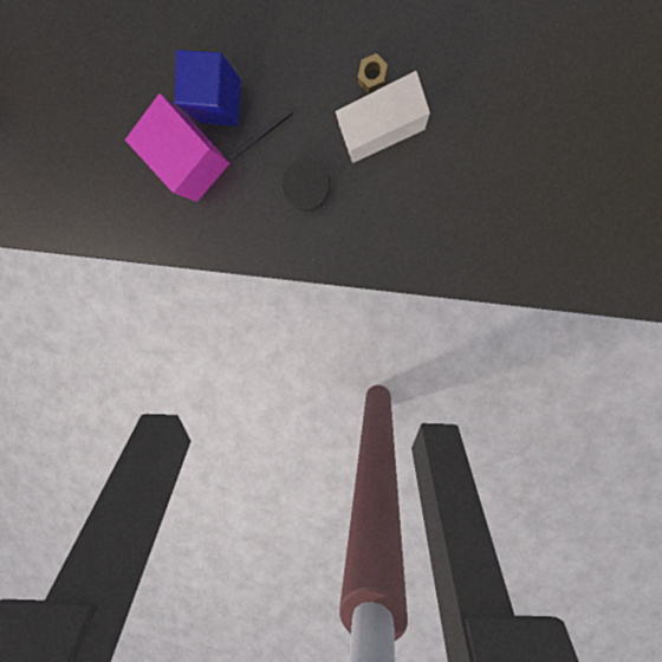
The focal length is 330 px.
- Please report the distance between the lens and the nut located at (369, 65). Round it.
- The nut located at (369, 65) sits about 32 cm away.
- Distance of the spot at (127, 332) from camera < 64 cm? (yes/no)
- no
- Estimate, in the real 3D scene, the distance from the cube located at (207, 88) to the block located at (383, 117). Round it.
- I get 17 cm.
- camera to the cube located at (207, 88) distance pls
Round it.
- 31 cm.
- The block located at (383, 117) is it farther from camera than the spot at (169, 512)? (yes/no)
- no
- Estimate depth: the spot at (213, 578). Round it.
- Its depth is about 144 cm.
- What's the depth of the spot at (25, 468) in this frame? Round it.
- Its depth is about 149 cm.
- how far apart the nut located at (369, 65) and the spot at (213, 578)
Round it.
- About 184 cm, straight-line.
